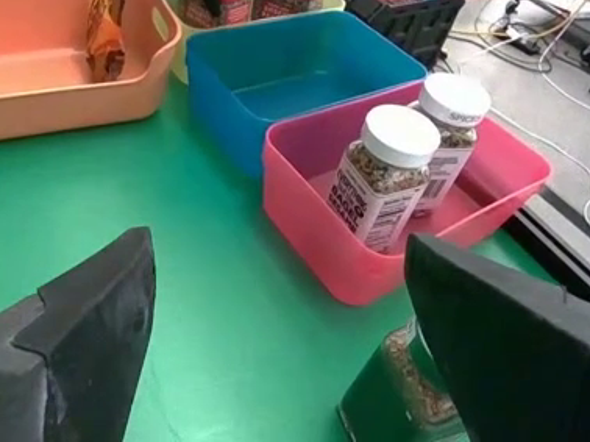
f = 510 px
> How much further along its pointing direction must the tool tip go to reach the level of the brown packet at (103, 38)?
About 0.331 m along the axis.
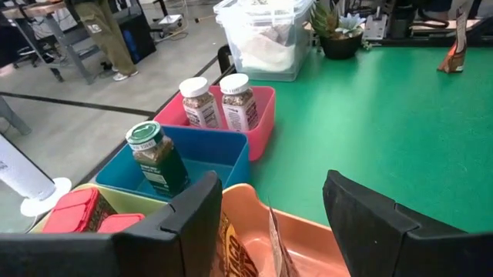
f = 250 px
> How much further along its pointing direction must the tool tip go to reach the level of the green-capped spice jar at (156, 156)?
About 0.212 m along the axis.
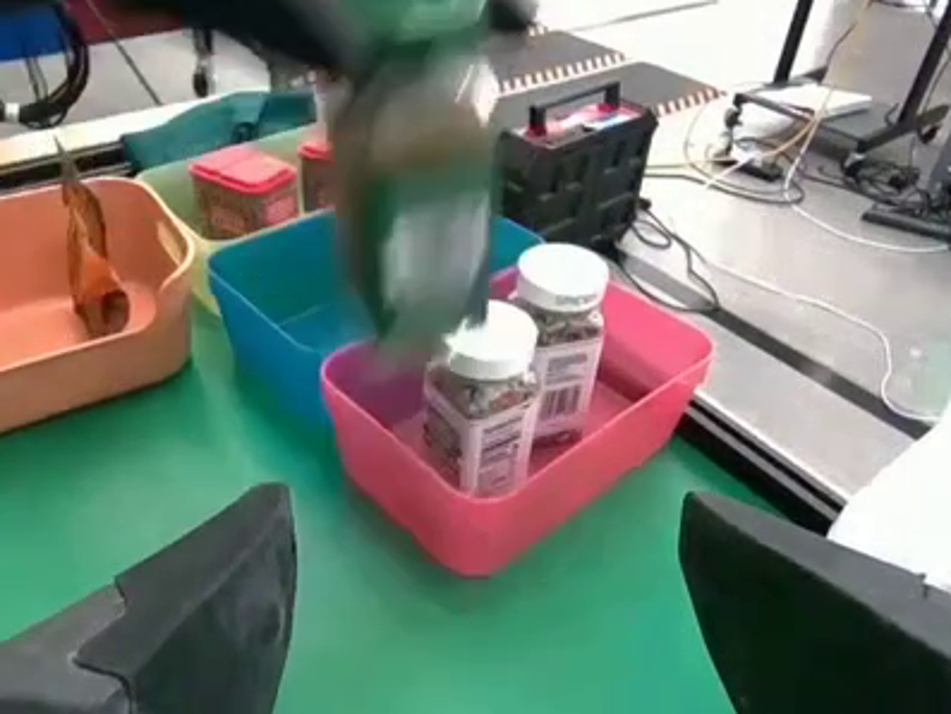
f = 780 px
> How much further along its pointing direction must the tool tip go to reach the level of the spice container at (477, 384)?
About 0.227 m along the axis.
